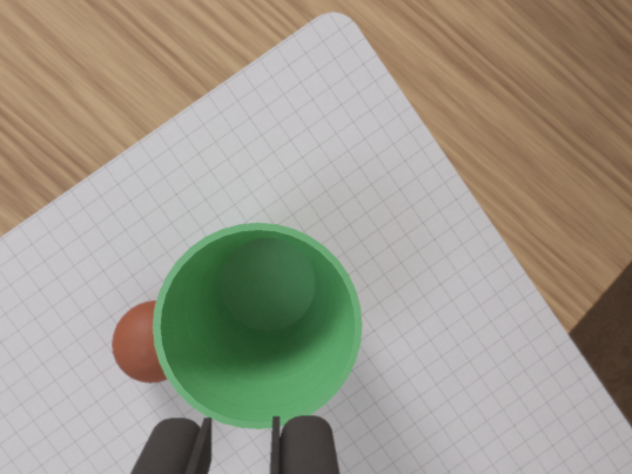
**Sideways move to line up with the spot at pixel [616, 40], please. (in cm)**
Measured sideways from the fingers, the position of the spot at pixel [616, 40] is 20.1 cm right.

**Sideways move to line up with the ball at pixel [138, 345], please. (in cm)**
Measured sideways from the fingers, the position of the ball at pixel [138, 345] is 6.3 cm left.

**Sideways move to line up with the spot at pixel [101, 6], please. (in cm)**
Measured sideways from the fingers, the position of the spot at pixel [101, 6] is 9.3 cm left.

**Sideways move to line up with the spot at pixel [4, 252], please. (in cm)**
Measured sideways from the fingers, the position of the spot at pixel [4, 252] is 14.9 cm left.

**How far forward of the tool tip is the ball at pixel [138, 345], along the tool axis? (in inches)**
Along the tool axis, the ball at pixel [138, 345] sits beyond the tool tip by 5.9 in.

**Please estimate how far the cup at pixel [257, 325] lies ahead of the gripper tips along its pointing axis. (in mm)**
The fingertips would come level with the cup at pixel [257, 325] after a forward move of 188 mm.

